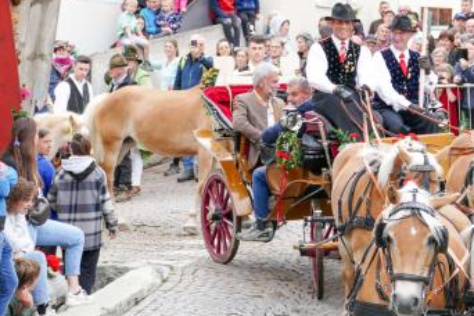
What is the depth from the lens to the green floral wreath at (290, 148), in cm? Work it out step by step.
Opposite edges: (288, 130), (288, 170)
Actual span across the line of sight ≈ 36.1 cm
Span in pixels = 170 − 130 = 40 px
Focal length ≈ 1390 px
Depth = focal length × actual span / span in pixels = 1390 × 36.1 / 40 = 1254.5 cm
